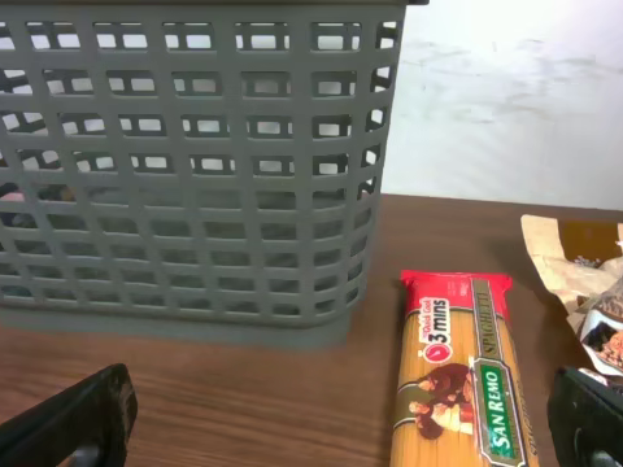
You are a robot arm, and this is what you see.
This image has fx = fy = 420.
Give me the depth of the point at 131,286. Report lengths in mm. The point at 131,286 sits about 323mm away.
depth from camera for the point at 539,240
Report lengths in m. It's roughly 0.407m from the lens.
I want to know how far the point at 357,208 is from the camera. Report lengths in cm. It's roughly 27.0cm from the lens.
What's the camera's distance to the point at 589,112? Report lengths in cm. Close to 50.7cm.
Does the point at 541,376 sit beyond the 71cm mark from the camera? no
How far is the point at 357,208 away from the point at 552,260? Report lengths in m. It's about 0.244m.
